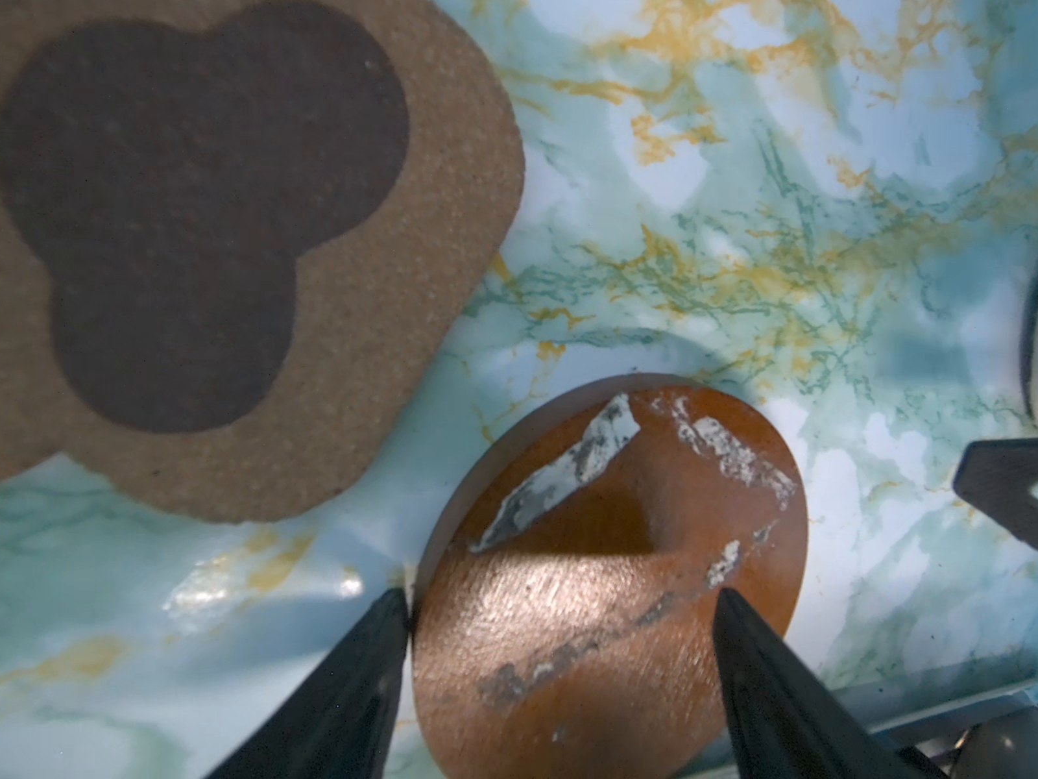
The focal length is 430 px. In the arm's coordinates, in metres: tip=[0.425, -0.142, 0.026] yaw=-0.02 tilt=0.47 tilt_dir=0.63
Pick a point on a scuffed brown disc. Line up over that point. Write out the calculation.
Scuffed brown disc: at (562, 634)
Spot straight below the gripper: (550, 606)
Gap right in the picture ≈ 0.003 m
Gap up in the picture ≈ -0.008 m
Picture right, in the arm's axes = (cos(yaw), sin(yaw)) = (cos(-0.02), sin(-0.02)) = (1.000, -0.020)
Picture up, in the arm's axes = (-sin(yaw), cos(yaw)) = (0.020, 1.000)
Move = gap right * picture right + gap up * picture up = 0.003 * (1.000, -0.020) + (-0.008) * (0.020, 1.000) = (0.003, -0.008) m
Target = tip + move = (0.425, -0.142) + (0.003, -0.008) = (0.428, -0.150) m
Distance to move = sqrt(0.003^2 + (-0.008)^2) = 0.009 m
Lined up before the move (within 0.02 m)? 0.009 < 0.02, so yes
